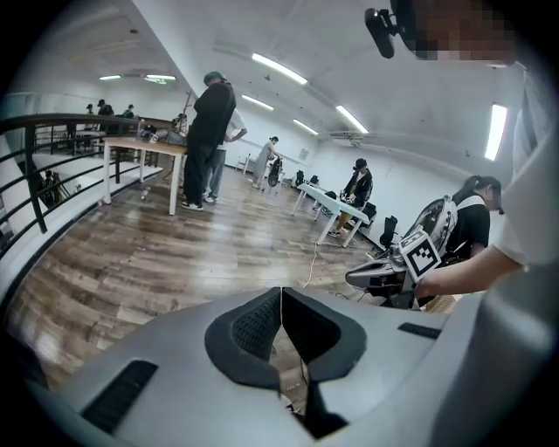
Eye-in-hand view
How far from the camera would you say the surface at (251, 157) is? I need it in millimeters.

5885 millimeters

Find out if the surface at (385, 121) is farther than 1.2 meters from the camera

yes

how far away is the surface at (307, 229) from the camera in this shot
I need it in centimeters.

264.1 centimeters

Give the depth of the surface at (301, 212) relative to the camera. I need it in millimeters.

3603 millimeters

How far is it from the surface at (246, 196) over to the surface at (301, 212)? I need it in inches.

60.8 inches

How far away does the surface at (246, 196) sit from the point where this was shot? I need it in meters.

2.940 meters

